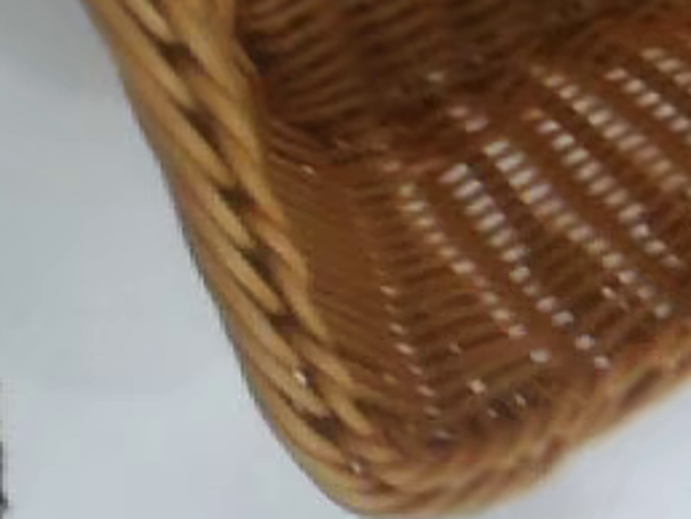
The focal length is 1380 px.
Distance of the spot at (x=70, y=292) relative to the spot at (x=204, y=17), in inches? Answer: 4.9 inches
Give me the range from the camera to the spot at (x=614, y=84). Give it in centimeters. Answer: 30.4 centimeters
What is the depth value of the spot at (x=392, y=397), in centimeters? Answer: 24.4 centimeters
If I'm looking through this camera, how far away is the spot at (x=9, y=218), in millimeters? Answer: 287 millimeters
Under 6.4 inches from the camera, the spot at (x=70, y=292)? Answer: no
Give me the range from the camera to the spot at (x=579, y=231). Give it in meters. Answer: 0.278 meters
